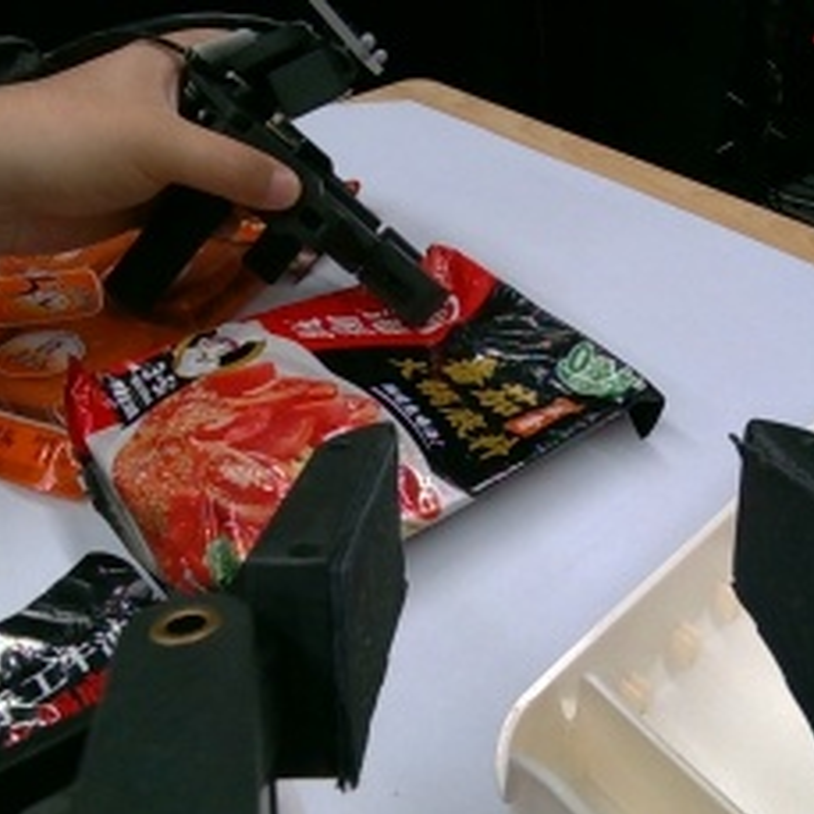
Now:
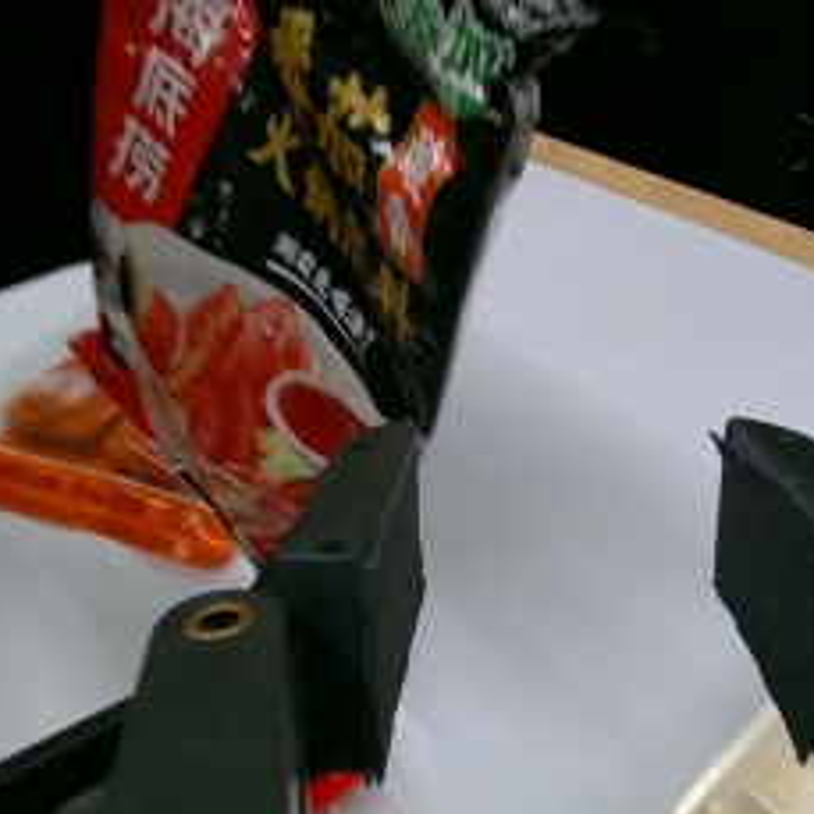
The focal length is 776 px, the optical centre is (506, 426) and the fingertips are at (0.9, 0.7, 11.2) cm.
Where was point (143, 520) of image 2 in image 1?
[12, 451]
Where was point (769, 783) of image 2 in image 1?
[621, 682]
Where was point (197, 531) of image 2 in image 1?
[67, 460]
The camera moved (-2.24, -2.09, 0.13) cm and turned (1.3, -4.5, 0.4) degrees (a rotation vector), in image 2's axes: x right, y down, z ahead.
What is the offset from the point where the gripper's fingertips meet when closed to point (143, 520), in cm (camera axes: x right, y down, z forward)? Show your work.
Match in image 1: (12, 451)
Lens distortion: small
Without the rotation = (12, 451) rotated by (-1.3, 4.5, -0.4) degrees = (94, 470)
Parallax in y = 470 − 520 = -50 px
Pixels from centre = 470 − 426 = 44 px
Depth = (focal length × move down − pixels from centre × move ahead) / parallax = (776 × (-2.09) − 44 × 0.13) / (-50) = (-1621.84 − 5.72) / (-50) = -1627.56 / (-50) = 32.6 cm
Right of the camera = (x − centre x) × depth / focal length = (143 − 506) × 32.6 / 776 = -15.2 cm
Down from the camera = (y − centre y) × depth / focal length = (520 − 426) × 32.6 / 776 = 3.9 cm
From the fingertips = (right, down, depth) − fingertips = (-15.2, 3.9, 32.6) − (0.9, 0.7, 11.2) = (-16.1, 3.2, 21.4) cm
Is that point where the fingertips would close? no
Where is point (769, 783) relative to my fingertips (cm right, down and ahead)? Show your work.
Match in image 1: (621, 682)
Lens distortion: small
Without the rotation = (621, 682) rotated by (-1.3, 4.5, -0.4) degrees = (687, 705)
Parallax in x = 687 − 769 = -82 px
Pixels from centre = 687 − 506 = 181 px
Depth = (focal length × move right − pixels from centre × move ahead) / parallax = (776 × (-2.24) − 181 × 0.13) / (-82) = (-1738.24 − 23.53) / (-82) = -1761.77 / (-82) = 21.5 cm
Right of the camera = (x − centre x) × depth / focal length = (769 − 506) × 21.5 / 776 = 7.3 cm
Down from the camera = (y − centre y) × depth / focal length = (783 − 426) × 21.5 / 776 = 9.9 cm
From the fingertips = (right, down, depth) − fingertips = (7.3, 9.9, 21.5) − (0.9, 0.7, 11.2) = (6.4, 9.2, 10.3) cm
Is that point where the fingertips would close? no
